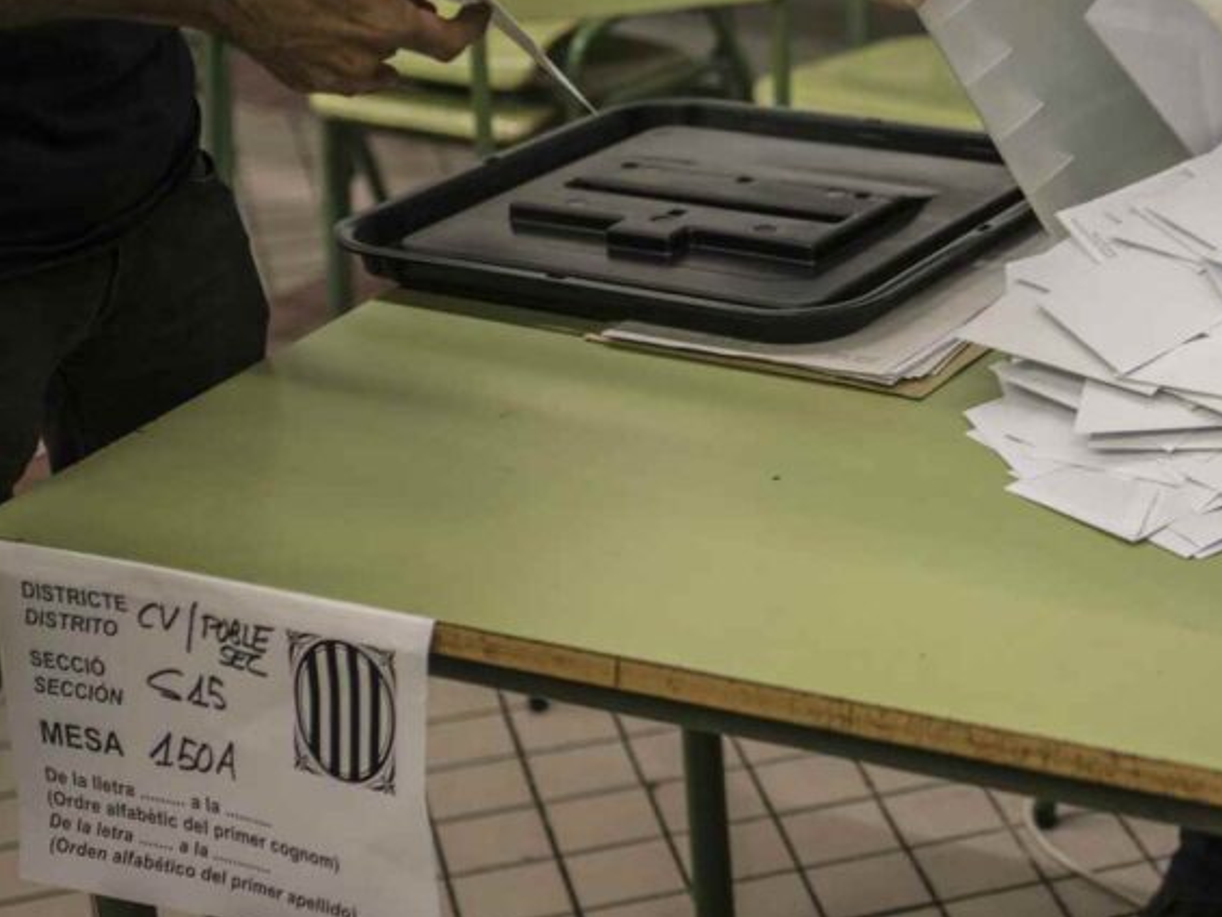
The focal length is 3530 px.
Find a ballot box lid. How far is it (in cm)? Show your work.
Pixel: (708, 219)
Edges: (340, 234), (1024, 208)
Size in the image = sqrt((1024 - 340)^2 + (234 - 208)^2) = 684 px
Physical size ≈ 48.5 cm
Depth = focal length * physical size / size in the image = 3530 * 48.5 / 684 = 250.3 cm
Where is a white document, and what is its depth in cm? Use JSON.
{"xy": [223, 751], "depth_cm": 211.9}
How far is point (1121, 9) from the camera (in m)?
2.38
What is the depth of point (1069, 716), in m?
1.98
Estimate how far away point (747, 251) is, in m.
2.45
